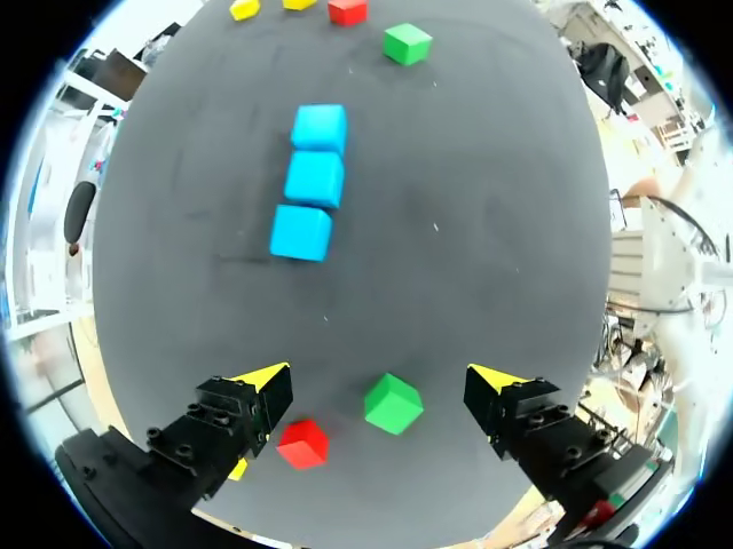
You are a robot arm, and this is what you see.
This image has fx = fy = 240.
What depth does the camera see the green cube seen at (393, 405) at? Reply in plain English.
Answer:
Somewhere near 14.6 cm.
Report the depth value at the red cube seen at (304, 444). Reply in plain English.
Answer:
Close to 14.7 cm.
What is the distance between the camera and point (449, 272)? Reply in plain English.
Answer:
Maybe 16.9 cm.
Who is nearer to the camera, point (309, 220) or point (519, 209)? Reply in plain English.
Answer:
Point (309, 220), it seems.
does point (337, 185) exceed 6 cm in distance from the camera
Write 1 for yes and 0 for no.
Answer:
1
